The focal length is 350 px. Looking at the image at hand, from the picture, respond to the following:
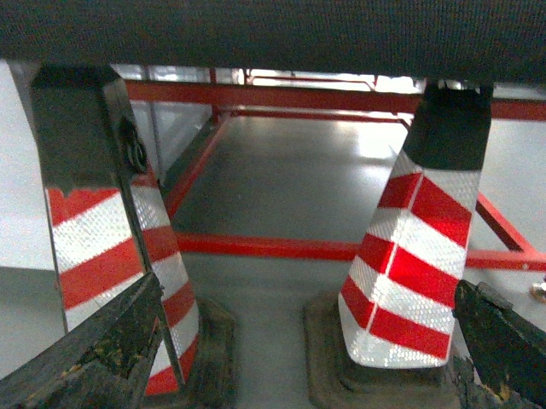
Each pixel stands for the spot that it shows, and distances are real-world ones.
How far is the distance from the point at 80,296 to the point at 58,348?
0.54 m

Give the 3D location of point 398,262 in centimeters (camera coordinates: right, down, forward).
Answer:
(20.5, 8.5, 59.5)

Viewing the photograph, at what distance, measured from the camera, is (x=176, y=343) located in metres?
0.60

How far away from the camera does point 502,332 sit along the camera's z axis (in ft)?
0.27

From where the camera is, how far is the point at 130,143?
19.46 inches

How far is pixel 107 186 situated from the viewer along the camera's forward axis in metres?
0.47

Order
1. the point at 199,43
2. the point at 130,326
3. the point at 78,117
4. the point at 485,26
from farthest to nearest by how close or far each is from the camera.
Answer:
the point at 78,117, the point at 199,43, the point at 485,26, the point at 130,326

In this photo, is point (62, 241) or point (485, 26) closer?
point (485, 26)

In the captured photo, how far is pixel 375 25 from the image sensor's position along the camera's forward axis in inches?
5.48

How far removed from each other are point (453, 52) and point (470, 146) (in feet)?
1.43

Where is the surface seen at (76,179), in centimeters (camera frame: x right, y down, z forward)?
(-27.6, -4.6, 46.3)

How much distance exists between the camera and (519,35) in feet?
0.44

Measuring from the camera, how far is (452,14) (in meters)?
0.13

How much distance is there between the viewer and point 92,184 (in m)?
0.47

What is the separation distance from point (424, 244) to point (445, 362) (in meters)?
0.26

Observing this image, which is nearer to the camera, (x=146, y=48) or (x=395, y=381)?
(x=146, y=48)

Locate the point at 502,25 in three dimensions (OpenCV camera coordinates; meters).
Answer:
(0.086, -0.073, 0.133)

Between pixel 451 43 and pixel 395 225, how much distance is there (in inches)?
18.50

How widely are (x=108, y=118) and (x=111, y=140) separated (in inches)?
1.07

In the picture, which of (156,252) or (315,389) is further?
(315,389)

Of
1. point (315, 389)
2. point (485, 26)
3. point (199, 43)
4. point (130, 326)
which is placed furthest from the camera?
point (315, 389)

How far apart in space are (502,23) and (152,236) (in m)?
0.51

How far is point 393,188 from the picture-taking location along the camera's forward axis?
2.013ft
